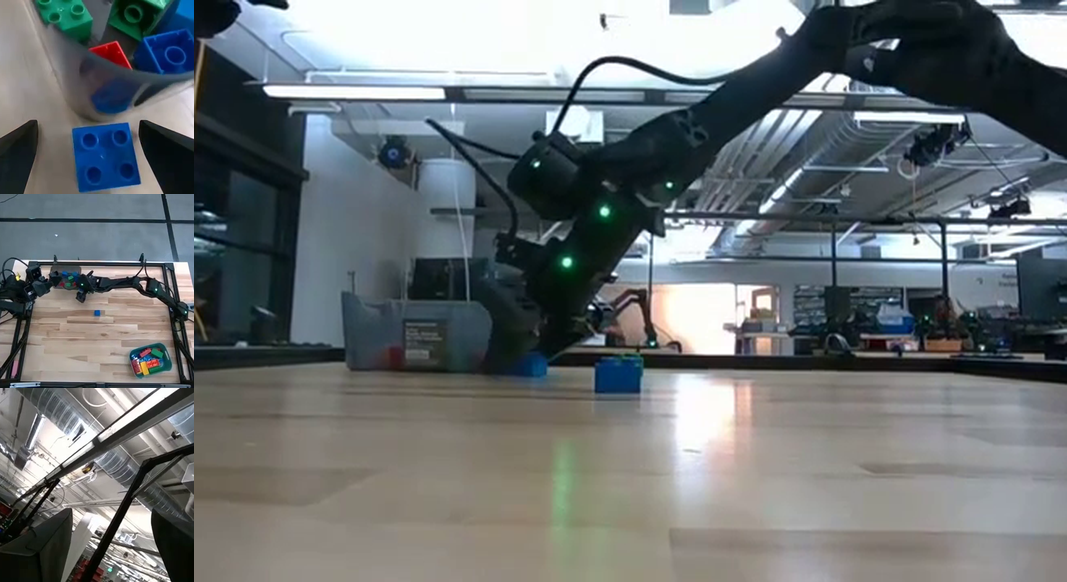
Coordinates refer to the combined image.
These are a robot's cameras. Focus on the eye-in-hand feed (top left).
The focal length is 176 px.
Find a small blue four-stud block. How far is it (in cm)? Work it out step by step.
Position in the image: (105, 157)
Edge pixels: (75, 161), (134, 153)
Size in pixels = sqrt((134 - 75)**2 + (161 - 153)**2) = 60 px
Physical size ~ 3.0 cm
Distance = focal length * physical size / size in pixels = 176 * 3.0 / 60 = 8.8 cm
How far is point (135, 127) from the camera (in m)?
0.116
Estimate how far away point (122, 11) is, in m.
0.134
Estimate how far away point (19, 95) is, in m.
0.121
